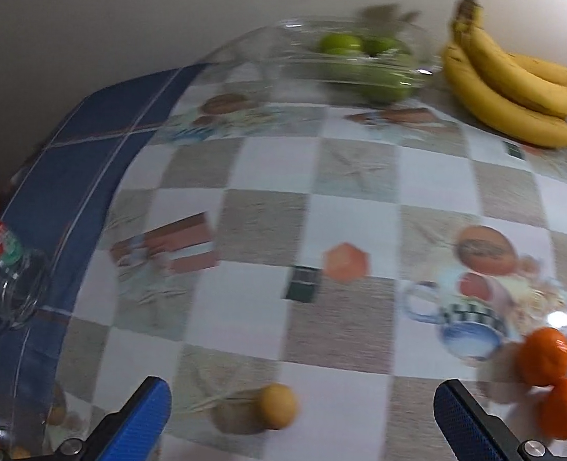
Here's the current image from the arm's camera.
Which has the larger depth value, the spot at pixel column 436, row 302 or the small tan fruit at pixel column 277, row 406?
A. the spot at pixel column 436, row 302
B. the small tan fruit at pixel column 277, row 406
A
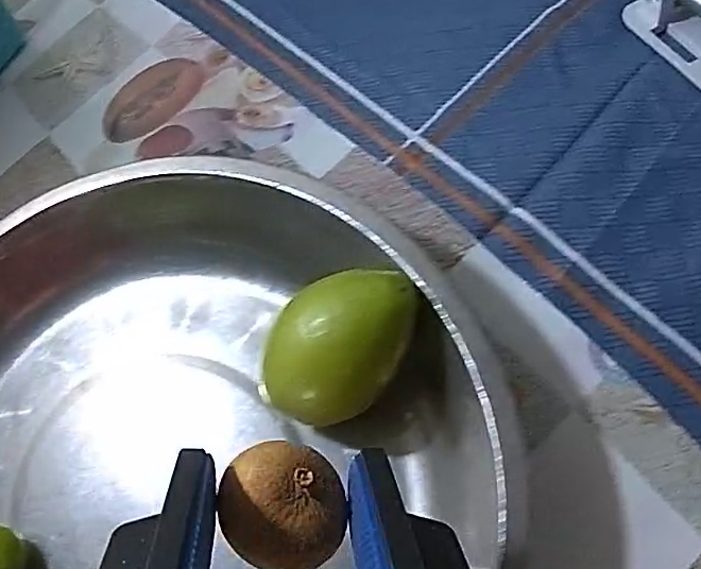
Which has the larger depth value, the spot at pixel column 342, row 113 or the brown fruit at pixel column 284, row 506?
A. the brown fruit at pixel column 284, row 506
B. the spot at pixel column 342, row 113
B
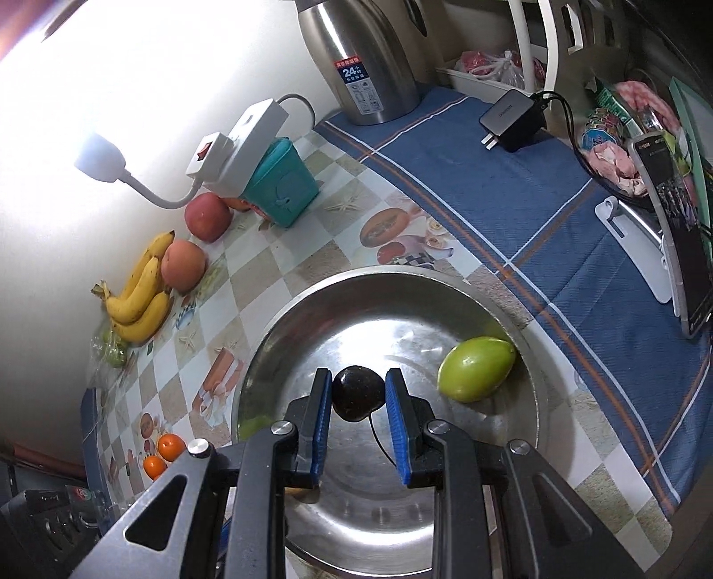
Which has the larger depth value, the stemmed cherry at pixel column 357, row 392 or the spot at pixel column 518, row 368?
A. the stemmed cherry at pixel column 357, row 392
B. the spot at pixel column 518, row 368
B
